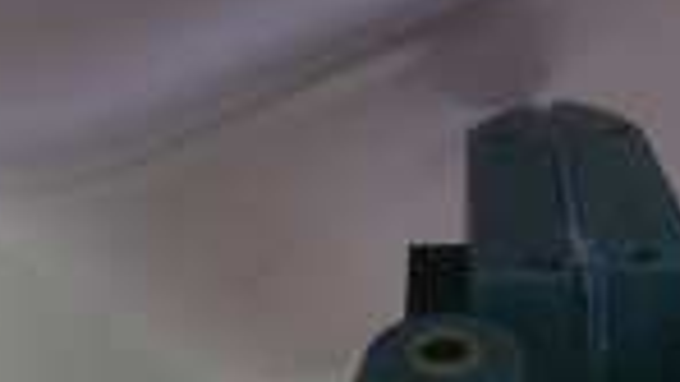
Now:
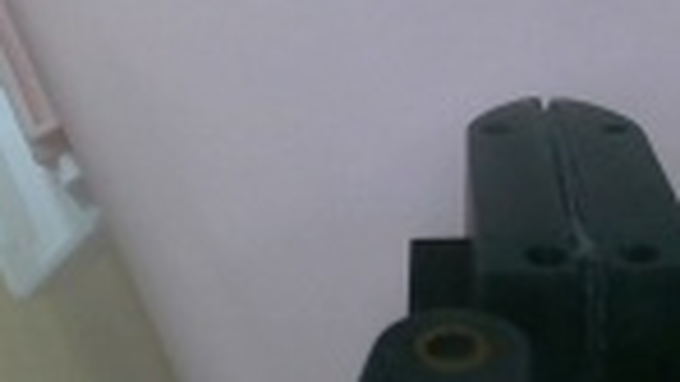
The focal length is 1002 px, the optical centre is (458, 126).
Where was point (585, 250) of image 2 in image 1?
on the gripper
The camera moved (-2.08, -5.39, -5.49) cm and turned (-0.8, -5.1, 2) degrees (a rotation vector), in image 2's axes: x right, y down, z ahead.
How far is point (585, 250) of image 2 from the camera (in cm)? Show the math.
In image 1: it moves with the camera, so can't triangulate
Depth by eye ≈ 7.9 cm
